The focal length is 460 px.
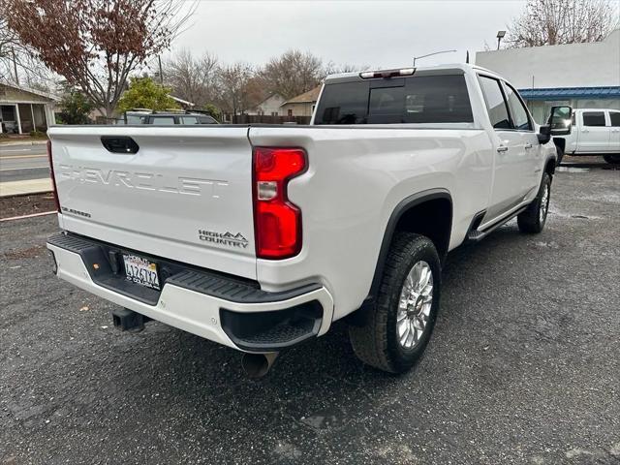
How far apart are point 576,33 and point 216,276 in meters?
37.0

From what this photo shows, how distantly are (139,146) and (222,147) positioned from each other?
0.61 meters

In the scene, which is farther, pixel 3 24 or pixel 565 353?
pixel 3 24

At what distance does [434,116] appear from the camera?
4.03 m

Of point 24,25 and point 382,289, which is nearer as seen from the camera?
point 382,289

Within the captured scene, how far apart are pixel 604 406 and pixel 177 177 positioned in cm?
265

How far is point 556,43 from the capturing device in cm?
3125

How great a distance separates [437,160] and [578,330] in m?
1.84

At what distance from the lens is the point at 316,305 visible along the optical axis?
2096 millimetres

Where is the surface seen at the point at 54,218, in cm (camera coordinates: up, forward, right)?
(22, 729, -408)

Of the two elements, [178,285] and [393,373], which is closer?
[178,285]

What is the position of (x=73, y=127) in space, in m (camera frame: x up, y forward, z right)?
(0.64, 2.76, -1.43)

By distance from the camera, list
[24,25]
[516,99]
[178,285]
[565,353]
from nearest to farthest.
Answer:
[178,285]
[565,353]
[516,99]
[24,25]

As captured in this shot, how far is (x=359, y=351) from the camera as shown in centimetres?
274

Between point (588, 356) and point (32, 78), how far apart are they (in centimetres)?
2584

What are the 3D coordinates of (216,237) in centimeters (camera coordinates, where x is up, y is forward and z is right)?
(-2, 209, -43)

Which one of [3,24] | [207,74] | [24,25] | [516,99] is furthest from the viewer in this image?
[207,74]

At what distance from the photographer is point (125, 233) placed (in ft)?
8.39

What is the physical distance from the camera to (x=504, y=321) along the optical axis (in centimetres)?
370

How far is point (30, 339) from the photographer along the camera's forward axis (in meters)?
3.42

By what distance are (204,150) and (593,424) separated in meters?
2.46

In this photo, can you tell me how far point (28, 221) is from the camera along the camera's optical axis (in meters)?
7.14

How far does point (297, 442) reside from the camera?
2.34m
